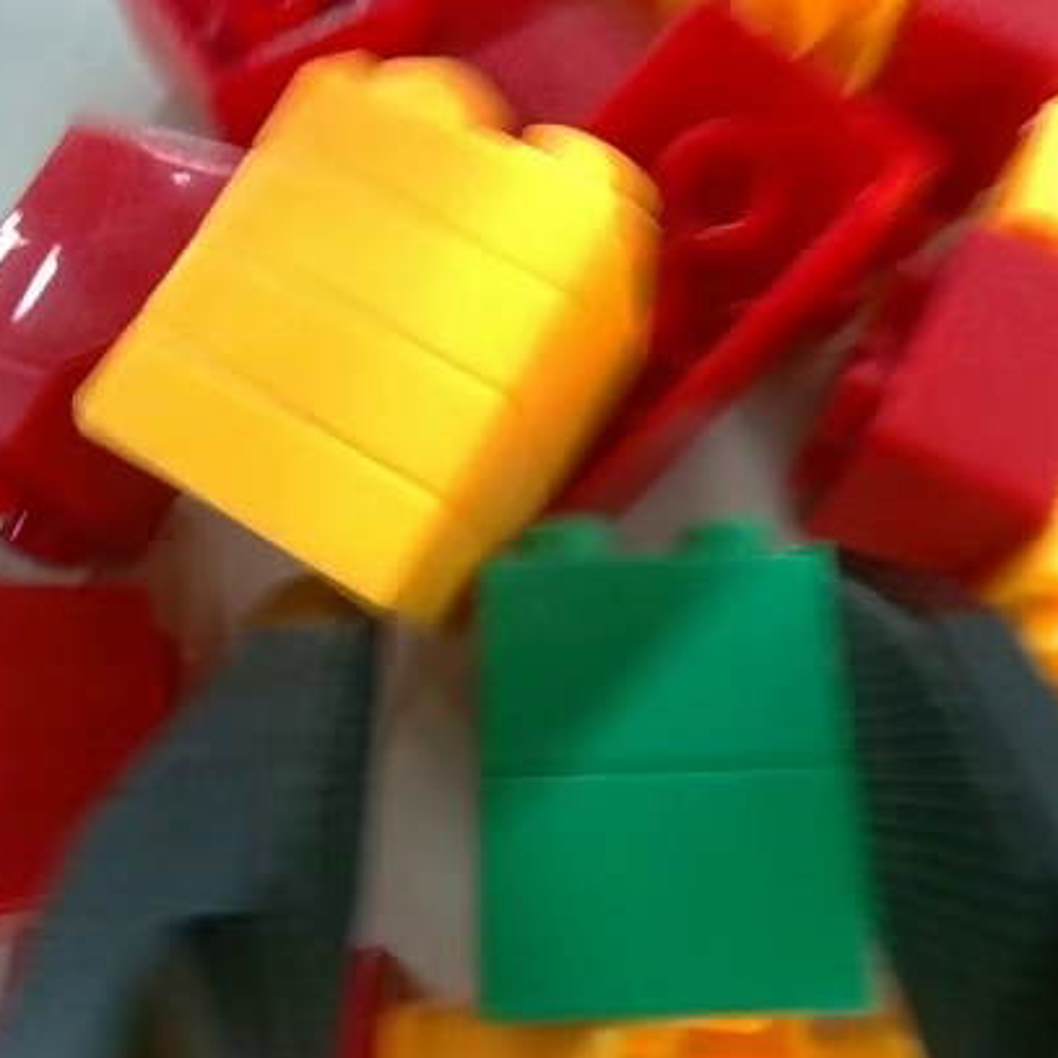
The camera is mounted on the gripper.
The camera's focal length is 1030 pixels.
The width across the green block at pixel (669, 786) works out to 3.0 cm.
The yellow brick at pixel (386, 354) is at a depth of 8.2 cm.
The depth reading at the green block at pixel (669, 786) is 8.4 cm.
